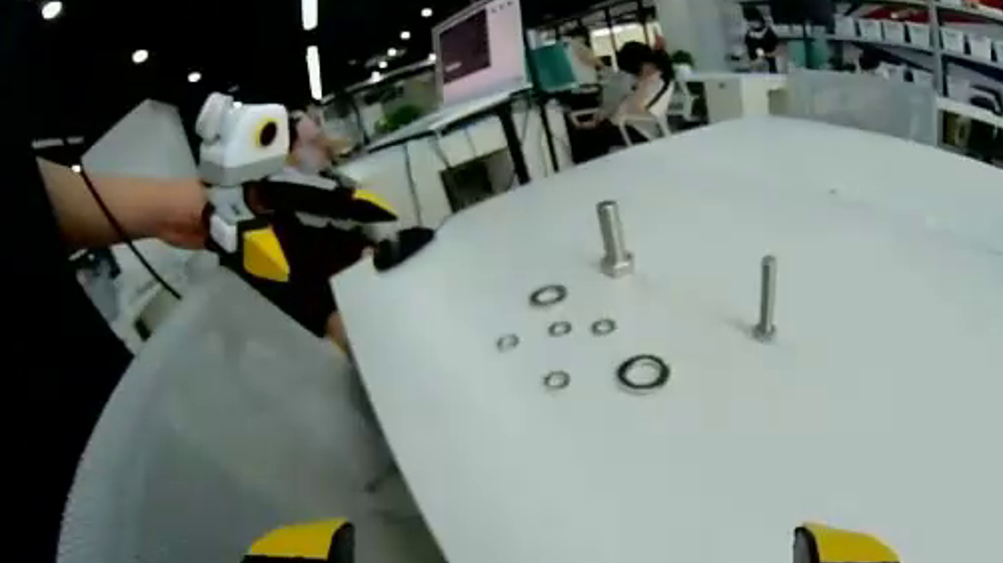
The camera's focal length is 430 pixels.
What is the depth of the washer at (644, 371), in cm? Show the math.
Real size ~ 3.1 cm
Opposite edges: (620, 380), (666, 365)
Size in the image = sqrt((666 - 620)**2 + (380 - 365)**2) = 48 px
Distance from the camera = focal length * real size / size in the image = 430 * 3.1 / 48 = 27.8 cm
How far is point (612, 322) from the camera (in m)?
0.32
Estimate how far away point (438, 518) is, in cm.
21.0
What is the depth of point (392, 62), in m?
3.19
